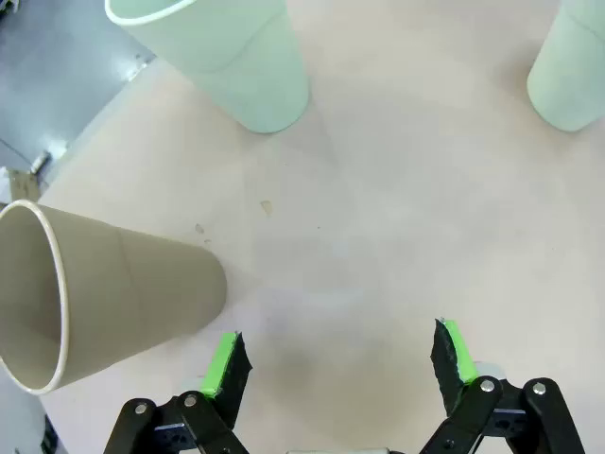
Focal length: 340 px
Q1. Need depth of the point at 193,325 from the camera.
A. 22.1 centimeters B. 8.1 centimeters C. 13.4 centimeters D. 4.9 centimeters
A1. A

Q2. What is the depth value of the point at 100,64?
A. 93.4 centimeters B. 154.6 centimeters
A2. B

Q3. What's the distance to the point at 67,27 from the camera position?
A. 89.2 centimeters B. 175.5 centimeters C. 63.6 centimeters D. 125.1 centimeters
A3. B

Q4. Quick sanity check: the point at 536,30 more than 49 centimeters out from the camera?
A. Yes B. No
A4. B

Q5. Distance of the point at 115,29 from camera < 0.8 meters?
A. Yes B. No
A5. B

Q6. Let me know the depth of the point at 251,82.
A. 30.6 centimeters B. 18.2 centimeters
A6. B

